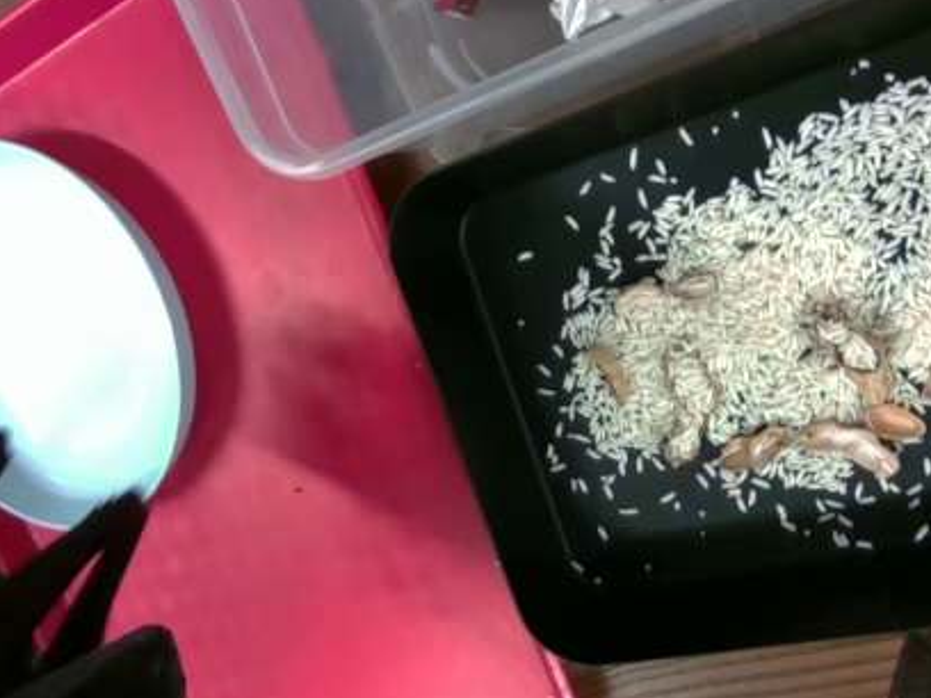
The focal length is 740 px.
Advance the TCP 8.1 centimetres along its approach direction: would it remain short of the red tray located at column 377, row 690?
Yes

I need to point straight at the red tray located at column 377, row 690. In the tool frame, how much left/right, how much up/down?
Left 0.08 metres / down 0.21 metres

